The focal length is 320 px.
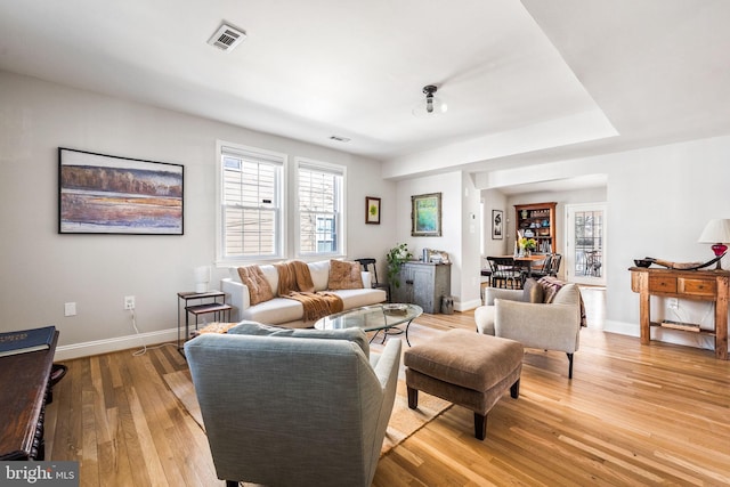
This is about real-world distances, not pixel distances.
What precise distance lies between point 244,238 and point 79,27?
97.8 inches

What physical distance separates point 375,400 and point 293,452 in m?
0.39

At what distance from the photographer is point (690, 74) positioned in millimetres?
2186

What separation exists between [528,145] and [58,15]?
4.39m

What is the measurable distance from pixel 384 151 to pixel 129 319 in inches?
157

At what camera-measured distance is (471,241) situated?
17.7 feet

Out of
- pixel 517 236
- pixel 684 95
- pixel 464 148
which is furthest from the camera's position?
pixel 517 236

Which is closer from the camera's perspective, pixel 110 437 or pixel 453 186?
pixel 110 437

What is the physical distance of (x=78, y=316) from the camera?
122 inches

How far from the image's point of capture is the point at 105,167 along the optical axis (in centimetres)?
320

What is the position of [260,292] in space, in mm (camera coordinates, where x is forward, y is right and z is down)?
(3668, -1180, 555)

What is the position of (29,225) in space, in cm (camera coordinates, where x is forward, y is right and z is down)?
(288, -299, -16)

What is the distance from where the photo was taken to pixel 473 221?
541 centimetres

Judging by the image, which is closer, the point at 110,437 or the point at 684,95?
the point at 110,437

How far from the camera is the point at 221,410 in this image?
4.21ft

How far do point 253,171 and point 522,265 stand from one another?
5.52 metres

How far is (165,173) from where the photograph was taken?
3.54 metres

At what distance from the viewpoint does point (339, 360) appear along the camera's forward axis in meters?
1.11

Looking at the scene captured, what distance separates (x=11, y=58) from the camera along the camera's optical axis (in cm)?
257

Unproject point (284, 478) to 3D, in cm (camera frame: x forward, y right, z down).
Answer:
(134, -33, 97)

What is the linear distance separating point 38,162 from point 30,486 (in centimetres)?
299

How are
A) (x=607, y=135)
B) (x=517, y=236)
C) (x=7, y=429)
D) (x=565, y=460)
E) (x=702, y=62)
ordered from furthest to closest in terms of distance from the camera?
(x=517, y=236) > (x=607, y=135) > (x=702, y=62) > (x=565, y=460) > (x=7, y=429)

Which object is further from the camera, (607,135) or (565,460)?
(607,135)
